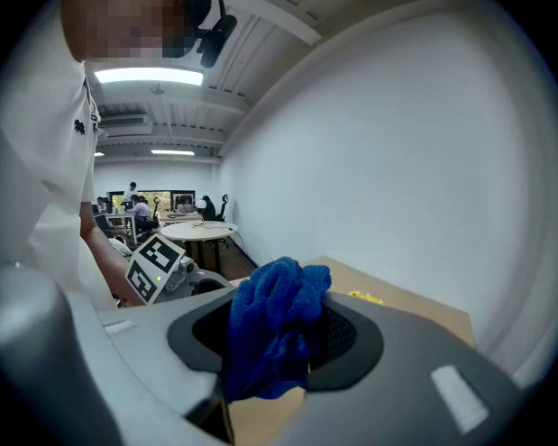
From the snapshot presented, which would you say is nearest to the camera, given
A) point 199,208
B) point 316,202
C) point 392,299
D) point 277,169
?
point 392,299

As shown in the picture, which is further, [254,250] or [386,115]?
[254,250]

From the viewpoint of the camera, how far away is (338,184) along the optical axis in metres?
0.875

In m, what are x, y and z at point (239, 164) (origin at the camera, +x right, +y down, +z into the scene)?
(-0.771, -1.143, 2.482)

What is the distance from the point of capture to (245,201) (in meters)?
2.263

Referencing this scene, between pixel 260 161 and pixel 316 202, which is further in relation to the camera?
pixel 260 161

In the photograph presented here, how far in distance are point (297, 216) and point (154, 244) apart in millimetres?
1143

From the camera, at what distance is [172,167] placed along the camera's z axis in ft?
12.302

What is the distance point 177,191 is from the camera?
13.282ft

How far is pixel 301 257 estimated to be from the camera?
1.229m

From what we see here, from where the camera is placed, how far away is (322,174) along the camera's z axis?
0.981 meters

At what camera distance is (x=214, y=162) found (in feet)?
13.373

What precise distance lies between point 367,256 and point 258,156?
1794 millimetres

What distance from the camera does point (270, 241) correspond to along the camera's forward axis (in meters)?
1.671

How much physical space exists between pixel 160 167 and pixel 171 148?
755 millimetres

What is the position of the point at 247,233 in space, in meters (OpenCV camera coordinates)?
(-0.542, 0.186, 2.296)

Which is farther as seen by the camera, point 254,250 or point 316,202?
point 254,250

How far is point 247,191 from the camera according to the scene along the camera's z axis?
2.178 m

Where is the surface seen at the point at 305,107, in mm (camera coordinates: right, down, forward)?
(241, -1067, 1029)

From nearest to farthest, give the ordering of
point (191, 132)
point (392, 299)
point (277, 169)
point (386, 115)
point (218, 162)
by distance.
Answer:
point (392, 299), point (386, 115), point (277, 169), point (191, 132), point (218, 162)

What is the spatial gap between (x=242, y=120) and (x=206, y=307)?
282.1 cm

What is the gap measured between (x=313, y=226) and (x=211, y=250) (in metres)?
2.343

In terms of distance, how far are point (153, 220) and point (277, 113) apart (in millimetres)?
3647
